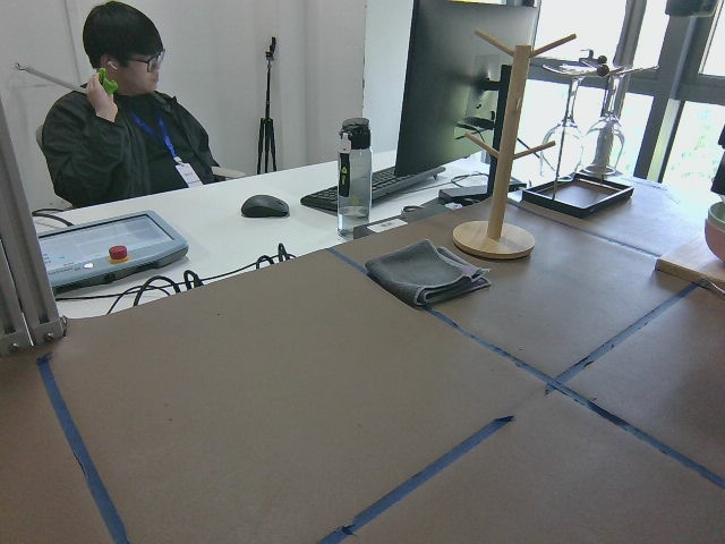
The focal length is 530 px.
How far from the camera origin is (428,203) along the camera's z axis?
128.1 cm

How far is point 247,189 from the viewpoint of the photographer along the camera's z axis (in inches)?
53.21

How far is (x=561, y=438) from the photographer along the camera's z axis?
466 mm

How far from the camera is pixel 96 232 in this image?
101.2 cm

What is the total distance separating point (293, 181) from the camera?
1417mm

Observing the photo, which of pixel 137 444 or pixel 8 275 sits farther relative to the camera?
pixel 8 275

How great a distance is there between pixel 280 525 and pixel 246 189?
3.530 ft

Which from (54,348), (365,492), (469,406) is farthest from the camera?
(54,348)

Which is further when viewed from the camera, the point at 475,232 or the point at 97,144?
the point at 97,144

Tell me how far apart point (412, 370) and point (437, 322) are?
0.333ft

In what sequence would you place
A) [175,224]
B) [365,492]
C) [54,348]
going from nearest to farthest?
[365,492] < [54,348] < [175,224]

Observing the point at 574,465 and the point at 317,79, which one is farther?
the point at 317,79

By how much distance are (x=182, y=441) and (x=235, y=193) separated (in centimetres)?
95.3

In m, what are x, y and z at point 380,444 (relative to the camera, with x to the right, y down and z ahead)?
(0.015, 0.146, 0.453)

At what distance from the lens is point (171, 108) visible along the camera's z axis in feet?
5.828

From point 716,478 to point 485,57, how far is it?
91.2 centimetres

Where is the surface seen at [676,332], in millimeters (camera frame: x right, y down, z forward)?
(373, 68, 625)

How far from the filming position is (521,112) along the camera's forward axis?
0.761 m

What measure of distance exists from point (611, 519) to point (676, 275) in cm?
48.6

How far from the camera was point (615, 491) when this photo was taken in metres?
0.416

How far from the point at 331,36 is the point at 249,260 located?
5.536 feet

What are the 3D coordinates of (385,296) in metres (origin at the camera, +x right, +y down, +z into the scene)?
(0.029, 0.028, 0.683)

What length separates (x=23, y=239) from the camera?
516 millimetres
